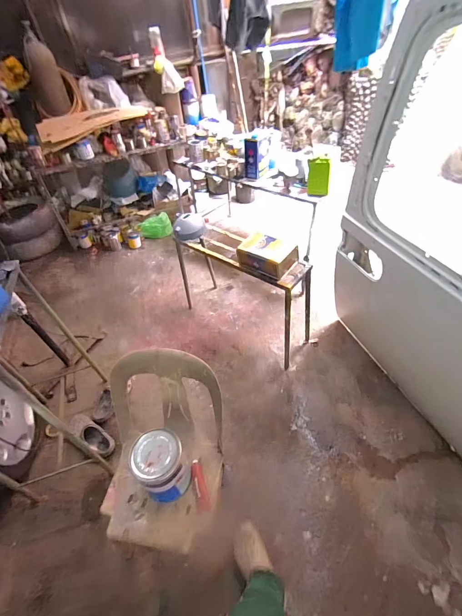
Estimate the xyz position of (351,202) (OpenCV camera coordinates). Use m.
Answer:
(0.527, -0.462, 1.355)

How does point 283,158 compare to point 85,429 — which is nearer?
point 85,429

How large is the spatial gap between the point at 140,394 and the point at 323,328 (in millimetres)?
1152

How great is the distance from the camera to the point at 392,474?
53.27 inches

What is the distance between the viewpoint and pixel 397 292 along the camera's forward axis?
165.4 cm

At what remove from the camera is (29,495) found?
1.340 meters

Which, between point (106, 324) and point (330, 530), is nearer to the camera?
point (330, 530)

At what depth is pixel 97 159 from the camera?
7.880 feet

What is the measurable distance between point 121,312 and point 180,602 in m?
1.562

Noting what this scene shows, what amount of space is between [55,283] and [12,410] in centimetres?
124.6

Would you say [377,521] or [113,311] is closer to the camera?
[377,521]

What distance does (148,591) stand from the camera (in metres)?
1.172

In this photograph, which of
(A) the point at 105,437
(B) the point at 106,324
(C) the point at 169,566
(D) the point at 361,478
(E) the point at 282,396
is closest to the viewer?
(C) the point at 169,566

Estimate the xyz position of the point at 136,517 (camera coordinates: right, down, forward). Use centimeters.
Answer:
(-30.4, 67.4, 99.6)

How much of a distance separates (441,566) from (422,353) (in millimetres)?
924

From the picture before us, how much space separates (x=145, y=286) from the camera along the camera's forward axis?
90.44 inches

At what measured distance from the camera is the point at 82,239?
265.3cm

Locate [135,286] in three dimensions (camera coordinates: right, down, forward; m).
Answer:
(-0.709, -0.161, 2.309)

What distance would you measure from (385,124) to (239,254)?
74.4 centimetres

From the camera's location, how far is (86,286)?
7.885ft

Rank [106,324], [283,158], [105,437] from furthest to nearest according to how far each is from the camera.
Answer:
[106,324] > [283,158] > [105,437]

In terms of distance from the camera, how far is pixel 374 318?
5.951 ft

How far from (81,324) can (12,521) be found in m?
1.112
